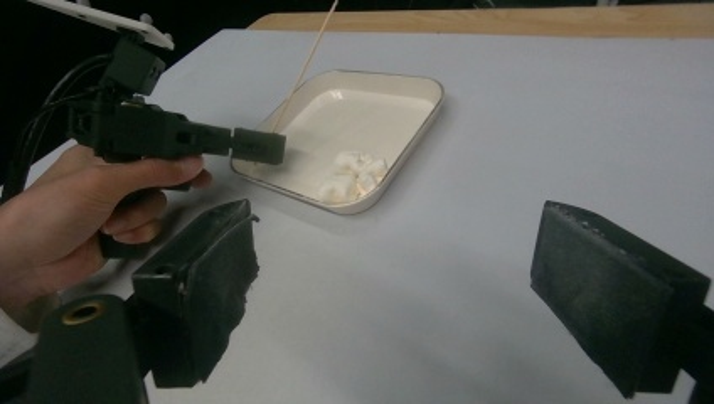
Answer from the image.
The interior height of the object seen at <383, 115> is 0.7 in.
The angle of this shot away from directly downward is 44°.
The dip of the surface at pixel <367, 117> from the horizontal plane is 0°.
